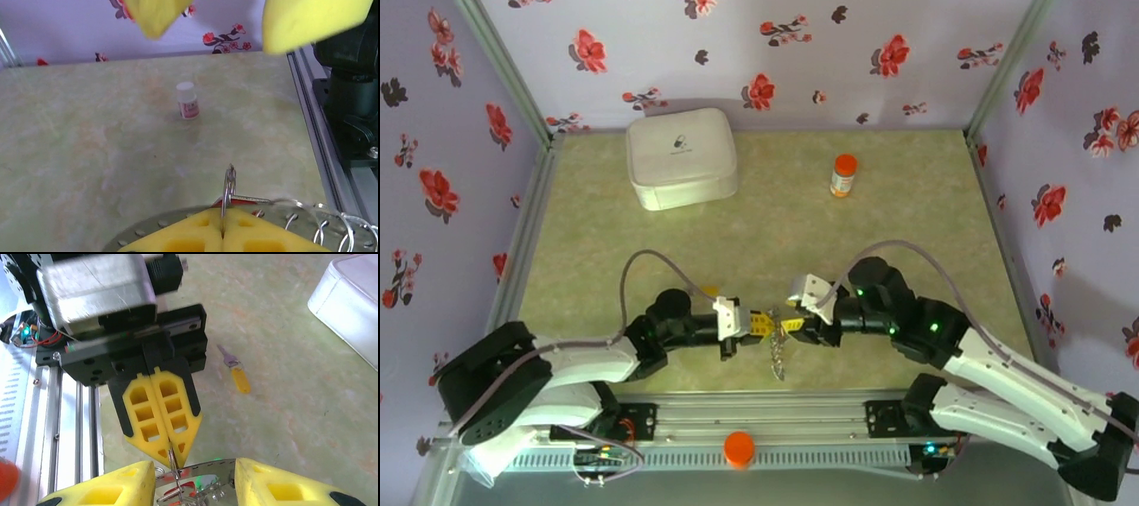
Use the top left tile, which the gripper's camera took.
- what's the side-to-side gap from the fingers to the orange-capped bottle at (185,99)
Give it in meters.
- From here, 0.056 m left.
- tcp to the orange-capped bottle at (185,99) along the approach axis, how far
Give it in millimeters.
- Close to 293 mm.
